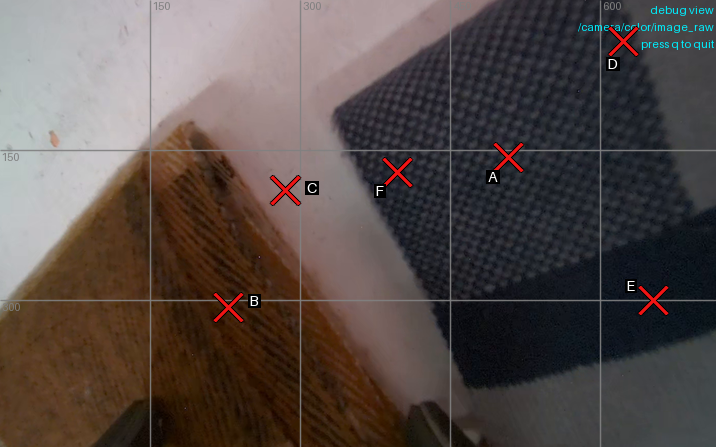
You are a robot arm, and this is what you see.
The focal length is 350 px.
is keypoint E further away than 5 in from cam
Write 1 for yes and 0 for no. 0
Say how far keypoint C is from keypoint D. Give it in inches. 3.3
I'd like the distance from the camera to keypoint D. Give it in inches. 3.0
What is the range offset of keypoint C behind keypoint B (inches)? 1.1
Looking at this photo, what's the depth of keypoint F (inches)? 3.3
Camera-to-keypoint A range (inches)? 3.2
